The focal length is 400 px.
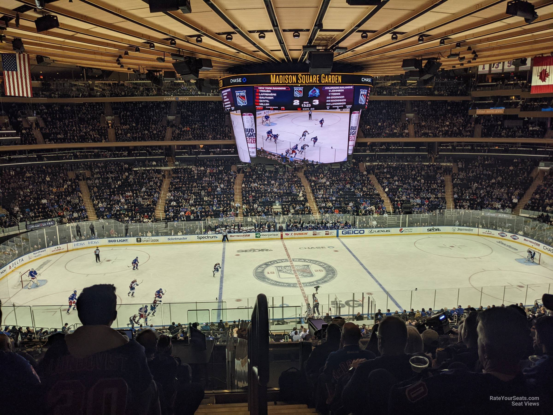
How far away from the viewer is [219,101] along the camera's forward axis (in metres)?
39.8

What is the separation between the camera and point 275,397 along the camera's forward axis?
409cm

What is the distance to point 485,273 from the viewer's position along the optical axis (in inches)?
832

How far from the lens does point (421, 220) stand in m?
30.1

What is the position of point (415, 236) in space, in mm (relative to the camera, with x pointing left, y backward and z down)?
(-10481, -29734, 2176)

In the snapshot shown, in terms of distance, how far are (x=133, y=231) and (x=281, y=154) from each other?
12.2 m

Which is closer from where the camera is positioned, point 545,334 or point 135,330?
point 545,334

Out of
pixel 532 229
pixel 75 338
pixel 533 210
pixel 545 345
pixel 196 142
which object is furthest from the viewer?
pixel 196 142

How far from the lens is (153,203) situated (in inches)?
1302

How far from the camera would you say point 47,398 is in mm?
1977

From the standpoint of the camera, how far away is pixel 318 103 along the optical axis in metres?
19.6

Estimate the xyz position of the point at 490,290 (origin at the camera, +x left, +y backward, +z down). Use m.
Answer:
(-8.35, -15.39, 3.23)

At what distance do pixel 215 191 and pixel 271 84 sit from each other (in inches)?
735

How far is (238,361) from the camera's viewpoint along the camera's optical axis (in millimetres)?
5953

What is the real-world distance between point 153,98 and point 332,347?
1355 inches

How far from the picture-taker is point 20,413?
201 centimetres

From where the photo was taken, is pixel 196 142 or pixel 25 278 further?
pixel 196 142

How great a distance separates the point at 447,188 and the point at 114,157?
3074 cm

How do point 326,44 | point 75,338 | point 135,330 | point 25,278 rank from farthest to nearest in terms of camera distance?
point 25,278 > point 326,44 > point 135,330 > point 75,338

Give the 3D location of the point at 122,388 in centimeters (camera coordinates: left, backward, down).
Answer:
(78, -202, 93)

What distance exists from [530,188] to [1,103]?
143ft

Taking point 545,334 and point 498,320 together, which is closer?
point 498,320

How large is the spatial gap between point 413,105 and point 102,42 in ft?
118
